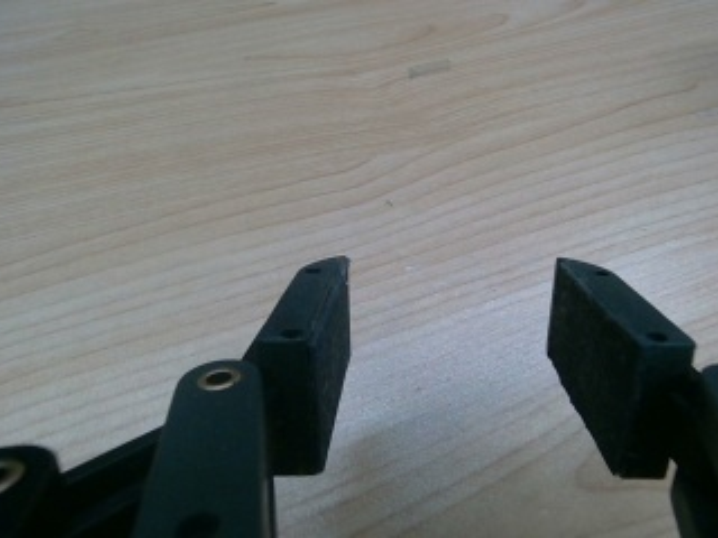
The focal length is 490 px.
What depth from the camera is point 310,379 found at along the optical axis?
0.08m

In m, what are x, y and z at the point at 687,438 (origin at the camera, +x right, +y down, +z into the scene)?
(0.049, 0.025, 0.068)

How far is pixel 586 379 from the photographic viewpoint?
0.09 m

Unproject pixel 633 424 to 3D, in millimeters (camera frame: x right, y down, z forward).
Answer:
(44, 25, 74)

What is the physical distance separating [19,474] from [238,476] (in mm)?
26

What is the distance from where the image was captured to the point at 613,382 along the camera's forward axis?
3.08 inches

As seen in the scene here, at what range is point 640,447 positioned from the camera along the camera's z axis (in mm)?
75

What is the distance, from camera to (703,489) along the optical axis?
0.210 feet

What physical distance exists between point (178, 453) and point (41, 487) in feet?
0.05

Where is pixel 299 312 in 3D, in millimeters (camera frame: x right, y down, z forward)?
(-10, 7, 84)

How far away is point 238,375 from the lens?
7.2cm

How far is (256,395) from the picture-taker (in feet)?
0.22

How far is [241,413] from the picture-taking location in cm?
6.5

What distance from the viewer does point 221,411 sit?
2.56 inches
